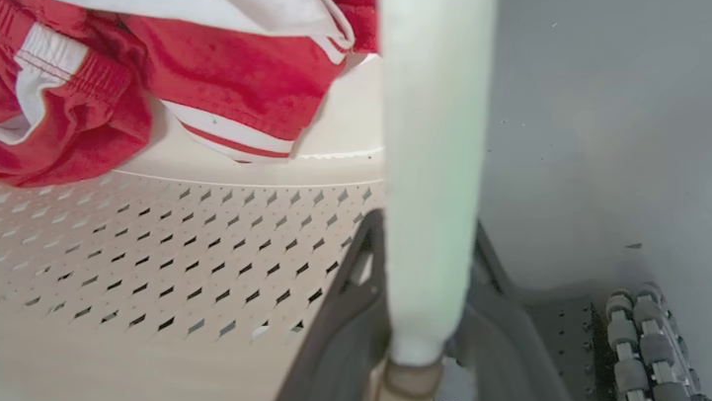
Depth-wise, pixel <643, 327> exceeds pixel <312, 127> by 13.4 cm.
Pixel <45, 108> lies at roughly 22.3 cm from the camera.
From pixel <45, 108> to pixel <643, 327> it is 42.4 cm.
From the camera, pixel <708, 87> is more distant than pixel <130, 101> by 14.1 cm.
A string stretched from pixel <632, 319> to pixel <130, 101> would measure 40.1 cm.
Out of pixel <604, 235> and pixel <632, 319>, the one further from the camera is pixel <604, 235>.
